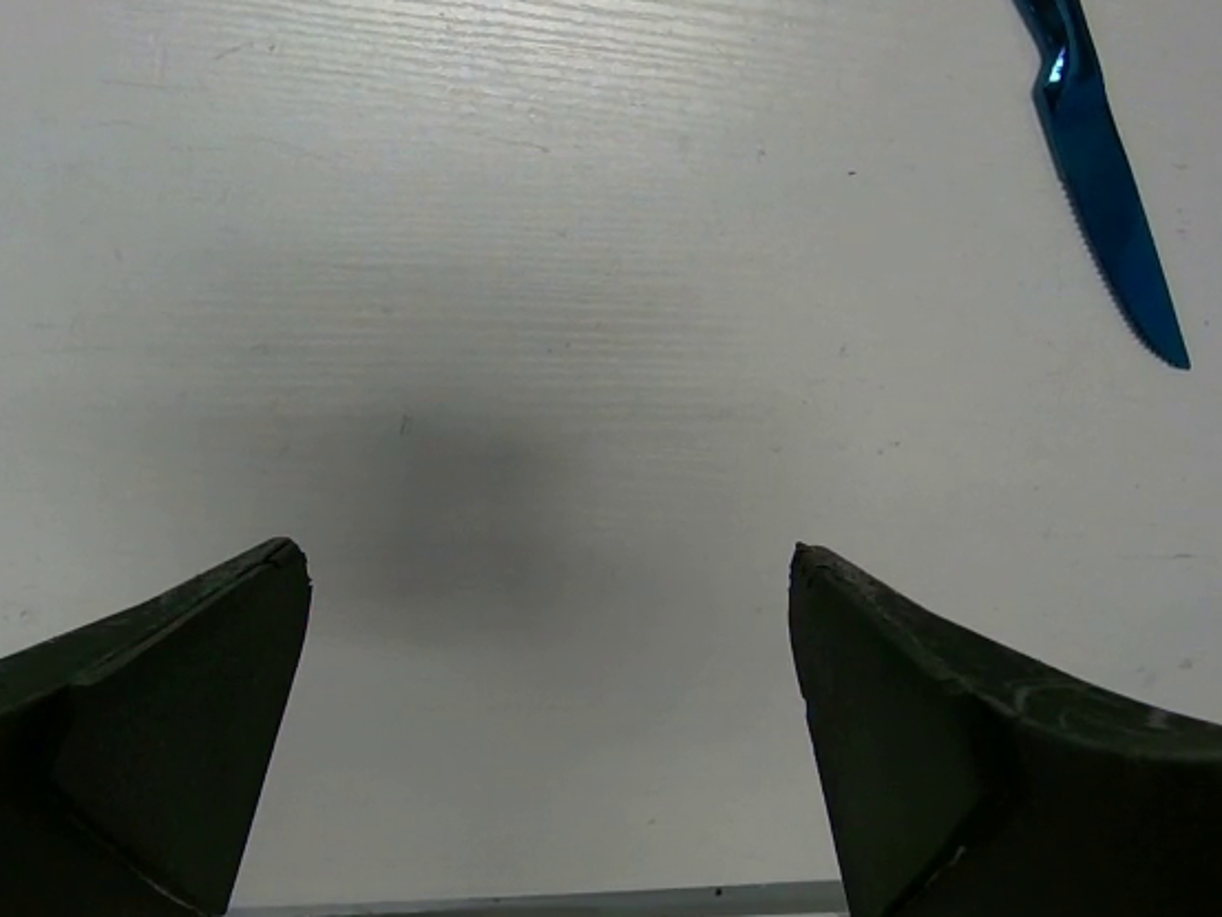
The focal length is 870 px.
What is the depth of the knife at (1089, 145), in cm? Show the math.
True size ~ 2.1 cm
Endpoints: (1053, 156), (1117, 137)
Apparent size = sqrt((1117 - 1053)**2 + (156 - 137)**2) = 67 px
Distance = focal length * true size / apparent size = 870 * 2.1 / 67 = 27.3 cm
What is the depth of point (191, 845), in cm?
10.6
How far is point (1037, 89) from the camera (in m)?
0.265
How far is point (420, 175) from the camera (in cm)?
25.4
